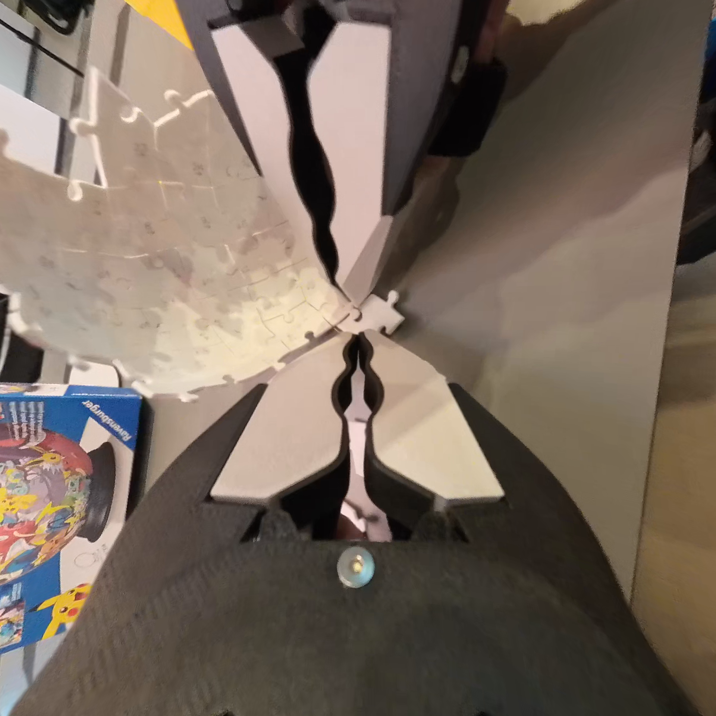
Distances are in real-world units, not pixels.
**Find the distance between the point at column 637, row 247 and the point at column 317, row 476.**
~124 millimeters.

**ok so the point at column 144, row 280 and the point at column 317, row 476, which one is further away from the camera in this shot**
The point at column 144, row 280.

**Camera-to-point at column 323, row 361 range?**
~105 millimeters.

**How far back from the lens is the point at column 637, row 247?**
~100 millimeters.

**Compute the depth of the point at column 432, row 229 in camera coordinates.**
~141 millimeters.

**Find the distance between the point at column 482, row 383 and the camera.**
~123 millimeters.

**Give me the range from the camera to the point at column 564, row 303.**
~110 millimeters.

**Calculate the distance from the point at column 482, row 383 to the point at column 144, row 280.**
~158 millimeters.

